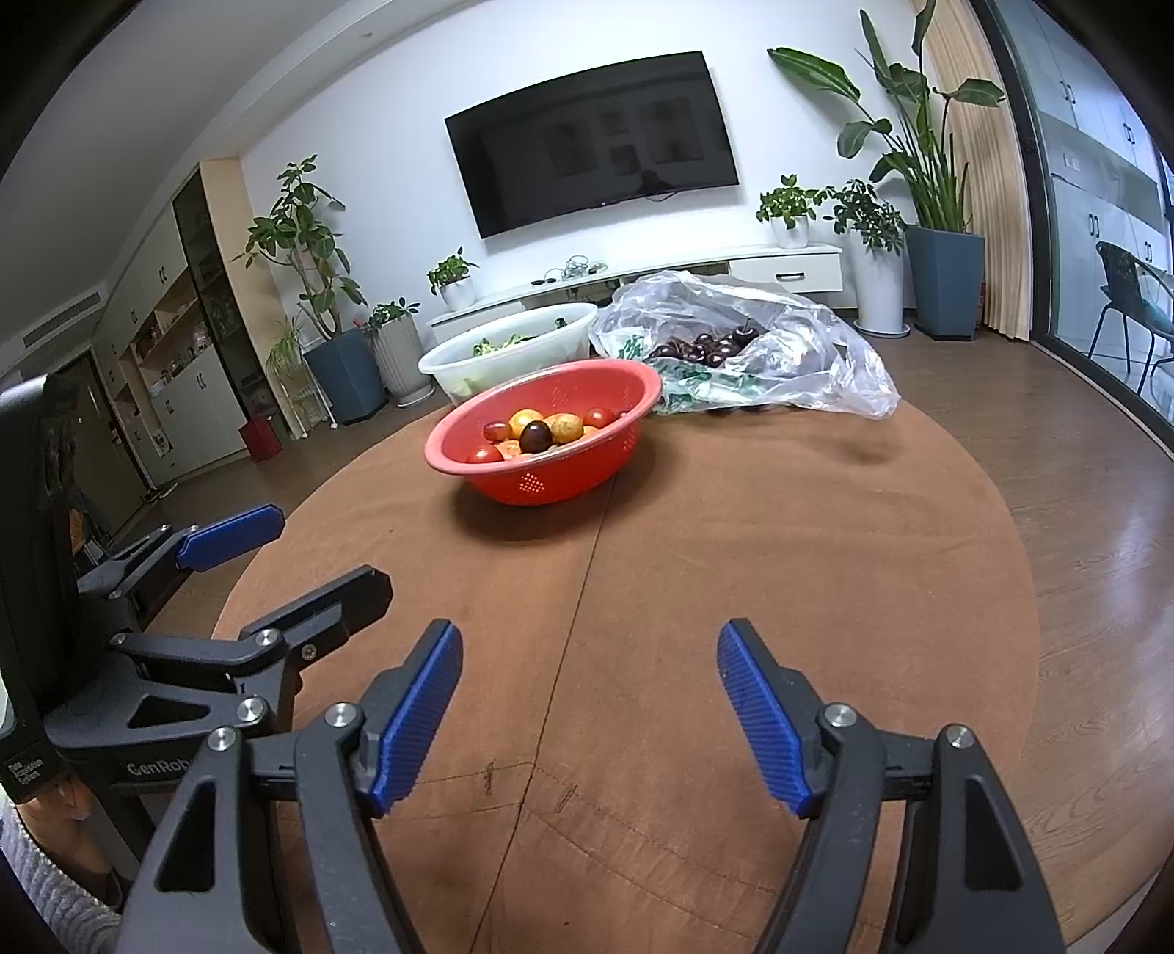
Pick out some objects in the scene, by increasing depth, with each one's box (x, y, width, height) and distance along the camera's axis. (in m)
clear plastic bag: [590, 271, 310, 147]; 0.347 m
dark purple fruit: [519, 420, 35, 34]; 0.348 m
red plastic basket: [425, 359, 235, 147]; 0.374 m
red tomato: [483, 421, 31, 23]; 0.388 m
white plastic bowl: [418, 302, 179, 102]; 0.451 m
potted plant: [825, 179, 84, 159]; 1.418 m
potted plant: [756, 175, 71, 74]; 1.501 m
white planter: [847, 231, 62, 106]; 1.549 m
white planter: [770, 216, 39, 34]; 1.595 m
potted plant: [238, 156, 149, 267]; 1.700 m
potted plant: [427, 246, 51, 65]; 1.991 m
white planter: [440, 276, 36, 35]; 2.089 m
potted plant: [364, 296, 70, 111]; 2.142 m
blue planter: [305, 328, 82, 96]; 2.250 m

